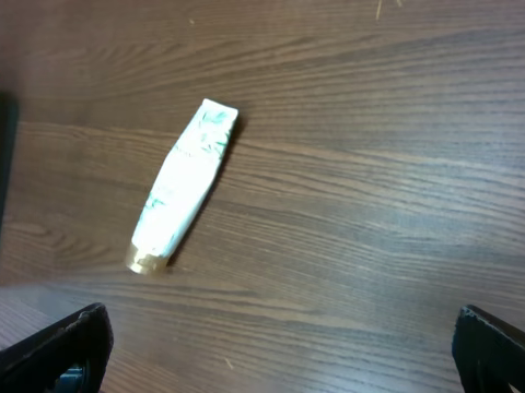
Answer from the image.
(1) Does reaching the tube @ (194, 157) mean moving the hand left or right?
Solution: Left
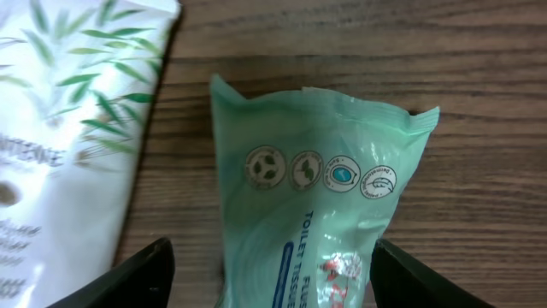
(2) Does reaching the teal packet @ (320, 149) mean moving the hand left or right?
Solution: Right
